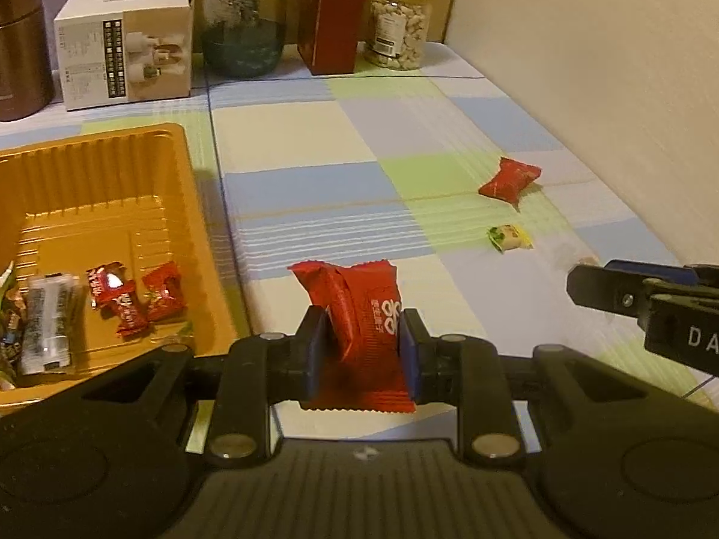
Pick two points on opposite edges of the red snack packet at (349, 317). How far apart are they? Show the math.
Physical size ≈ 5.0 cm
Endpoints: (344, 267), (360, 409)
Apparent size = √((360 - 344)² + (409 - 267)²) = 143 px
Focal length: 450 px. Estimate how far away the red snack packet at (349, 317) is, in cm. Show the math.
Distance = focal length × physical size / apparent size = 450 × 5.0 / 143 = 15.7 cm
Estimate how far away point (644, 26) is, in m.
0.433
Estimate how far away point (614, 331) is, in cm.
35.0
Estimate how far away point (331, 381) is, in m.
0.137
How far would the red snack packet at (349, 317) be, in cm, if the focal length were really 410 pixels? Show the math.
Distance = focal length × physical size / apparent size = 410 × 5.0 / 143 = 14.3 cm
